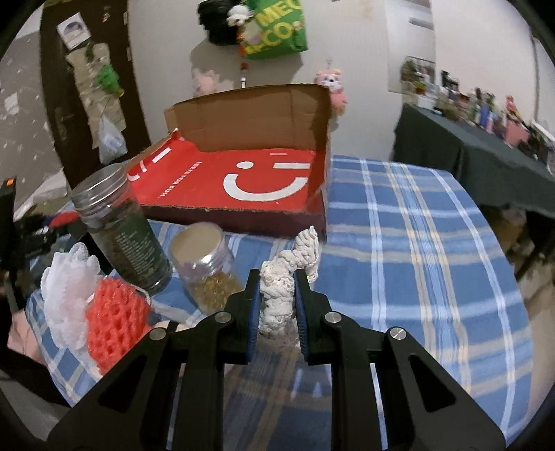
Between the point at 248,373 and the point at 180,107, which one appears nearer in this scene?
the point at 248,373

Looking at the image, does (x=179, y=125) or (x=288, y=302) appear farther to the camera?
(x=179, y=125)

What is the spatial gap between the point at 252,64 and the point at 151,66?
834 millimetres

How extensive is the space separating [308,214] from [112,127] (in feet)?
4.828

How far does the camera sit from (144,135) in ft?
4.673

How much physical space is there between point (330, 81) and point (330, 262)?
3.478ft

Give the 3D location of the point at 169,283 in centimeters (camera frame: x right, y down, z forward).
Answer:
(-11.1, 6.5, 19.9)

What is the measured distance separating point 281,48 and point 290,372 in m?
1.153

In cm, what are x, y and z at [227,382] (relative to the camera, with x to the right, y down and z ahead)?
(-3.5, 11.9, 12.3)

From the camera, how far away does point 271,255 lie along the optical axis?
0.706 feet

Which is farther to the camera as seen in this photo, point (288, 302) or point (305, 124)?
point (305, 124)

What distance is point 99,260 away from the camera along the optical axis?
0.658 ft

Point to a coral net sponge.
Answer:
[116,320]

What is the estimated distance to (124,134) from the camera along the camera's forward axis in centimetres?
122.1

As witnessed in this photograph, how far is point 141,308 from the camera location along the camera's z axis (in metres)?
0.124

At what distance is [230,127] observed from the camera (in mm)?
432

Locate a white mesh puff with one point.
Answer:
(68, 292)

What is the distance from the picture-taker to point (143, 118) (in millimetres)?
1366

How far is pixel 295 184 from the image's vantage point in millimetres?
325
